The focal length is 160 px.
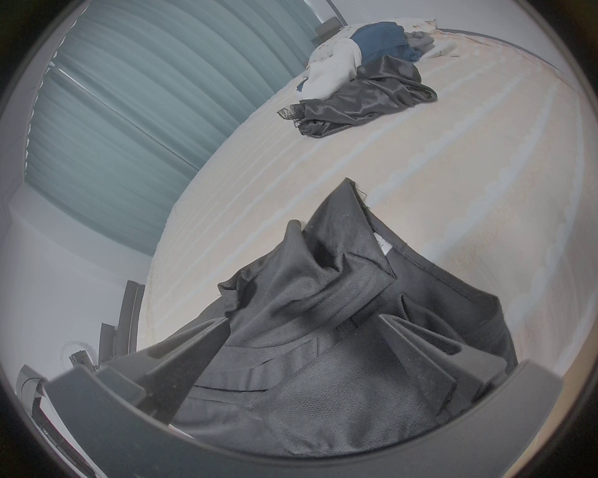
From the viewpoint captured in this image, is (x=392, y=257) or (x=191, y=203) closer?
(x=392, y=257)

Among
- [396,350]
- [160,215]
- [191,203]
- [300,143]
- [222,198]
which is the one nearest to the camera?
[396,350]

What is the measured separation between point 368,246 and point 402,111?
8.46 inches

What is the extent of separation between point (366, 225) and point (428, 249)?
2.20 inches

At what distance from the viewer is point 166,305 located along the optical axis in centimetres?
38.4

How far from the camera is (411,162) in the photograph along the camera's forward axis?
139 millimetres

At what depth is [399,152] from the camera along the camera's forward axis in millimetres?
152

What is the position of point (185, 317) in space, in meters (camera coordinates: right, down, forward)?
(-0.240, 0.165, 0.277)

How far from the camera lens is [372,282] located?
0.118 metres

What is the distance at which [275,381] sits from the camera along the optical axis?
0.122 meters

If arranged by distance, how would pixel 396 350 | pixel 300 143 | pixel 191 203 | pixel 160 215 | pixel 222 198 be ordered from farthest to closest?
pixel 160 215 > pixel 191 203 > pixel 222 198 > pixel 300 143 > pixel 396 350

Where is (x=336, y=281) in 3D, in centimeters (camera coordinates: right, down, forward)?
(3.2, 3.6, 13.5)

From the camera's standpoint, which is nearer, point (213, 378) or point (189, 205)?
point (213, 378)

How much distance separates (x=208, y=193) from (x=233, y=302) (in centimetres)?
50.0

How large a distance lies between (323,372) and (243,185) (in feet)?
1.207

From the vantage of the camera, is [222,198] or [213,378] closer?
[213,378]

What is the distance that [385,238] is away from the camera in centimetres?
12.6

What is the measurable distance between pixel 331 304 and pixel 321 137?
0.260 meters

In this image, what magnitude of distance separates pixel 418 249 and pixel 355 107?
0.745 ft

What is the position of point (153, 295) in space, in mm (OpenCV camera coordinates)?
(-640, 247, 539)

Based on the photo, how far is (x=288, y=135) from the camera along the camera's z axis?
0.336 metres

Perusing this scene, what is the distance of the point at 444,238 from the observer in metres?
0.099

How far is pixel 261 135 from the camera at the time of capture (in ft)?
1.540
